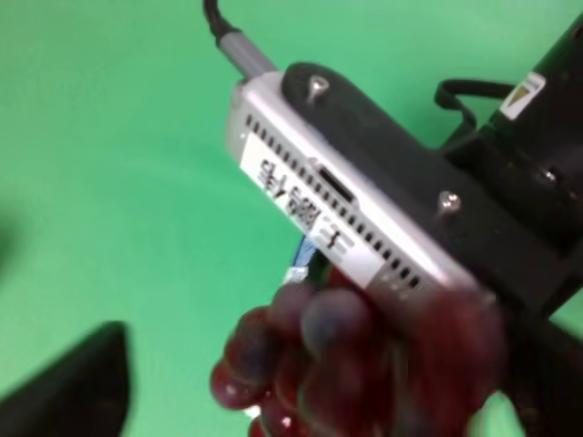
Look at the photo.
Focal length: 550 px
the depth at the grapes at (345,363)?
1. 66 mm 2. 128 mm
2.
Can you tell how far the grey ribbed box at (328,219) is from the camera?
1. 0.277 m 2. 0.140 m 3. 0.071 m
2.
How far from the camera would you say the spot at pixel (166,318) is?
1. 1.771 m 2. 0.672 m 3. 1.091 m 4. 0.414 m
4.
